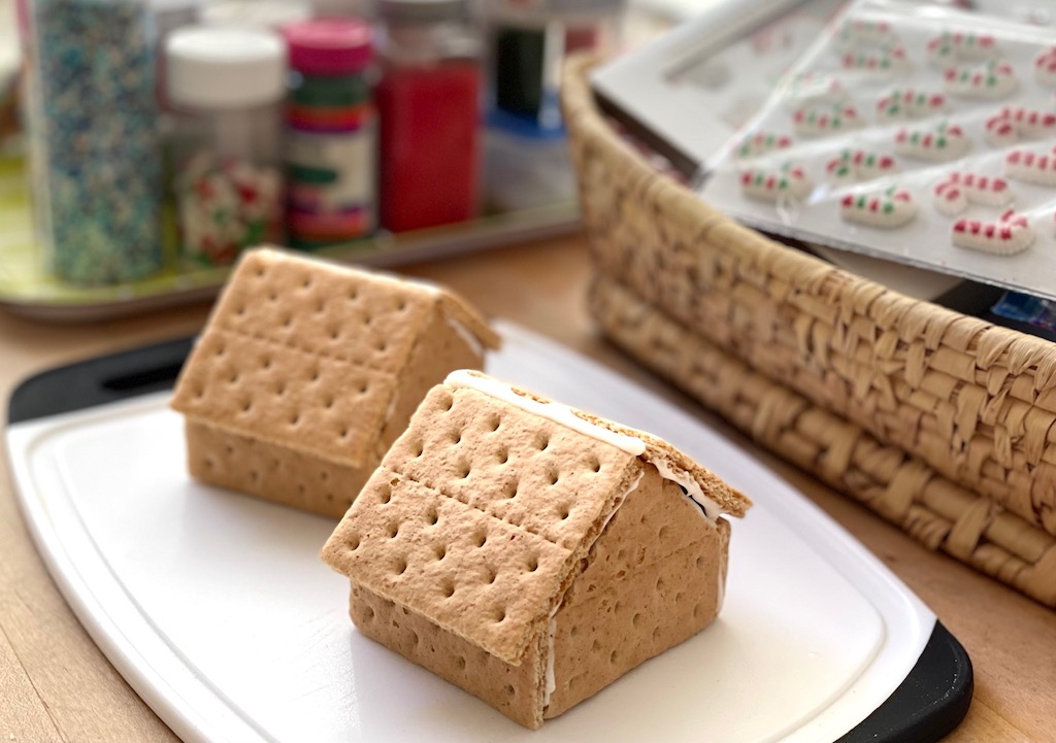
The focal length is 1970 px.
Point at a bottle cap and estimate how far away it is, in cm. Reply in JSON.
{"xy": [224, 68], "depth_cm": 70.4}
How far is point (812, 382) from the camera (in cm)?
62.1
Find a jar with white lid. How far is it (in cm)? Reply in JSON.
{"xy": [226, 138], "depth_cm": 72.8}
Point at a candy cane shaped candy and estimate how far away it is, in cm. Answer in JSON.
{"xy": [994, 234], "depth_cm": 57.2}
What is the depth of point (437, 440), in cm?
54.9
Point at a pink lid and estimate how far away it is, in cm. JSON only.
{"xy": [330, 45], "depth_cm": 72.3}
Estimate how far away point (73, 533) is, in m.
0.59
